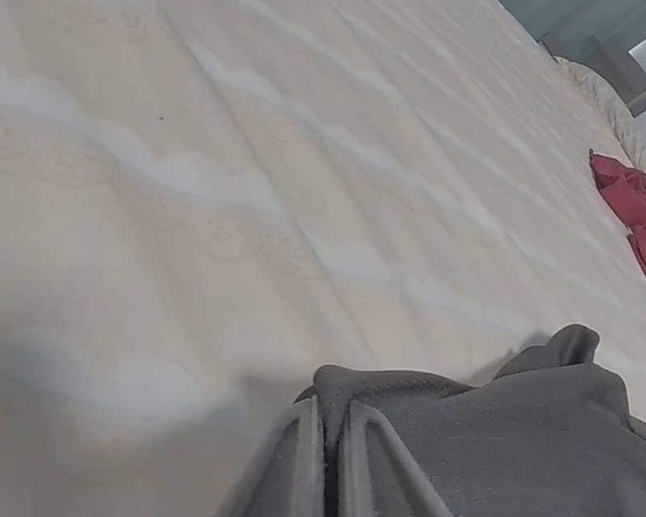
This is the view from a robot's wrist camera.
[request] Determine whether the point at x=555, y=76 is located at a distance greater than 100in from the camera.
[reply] No
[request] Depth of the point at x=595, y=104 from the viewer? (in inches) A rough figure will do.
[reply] 47in
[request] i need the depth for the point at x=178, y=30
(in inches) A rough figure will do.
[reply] 7in
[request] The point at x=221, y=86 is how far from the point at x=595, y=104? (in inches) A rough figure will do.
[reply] 58in
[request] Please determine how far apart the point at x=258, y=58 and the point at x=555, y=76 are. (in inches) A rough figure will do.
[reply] 44in
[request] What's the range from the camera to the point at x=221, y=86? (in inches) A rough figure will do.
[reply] 7in
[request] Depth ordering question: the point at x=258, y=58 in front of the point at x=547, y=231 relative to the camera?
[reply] Yes
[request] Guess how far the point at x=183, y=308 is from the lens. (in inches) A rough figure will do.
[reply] 5in
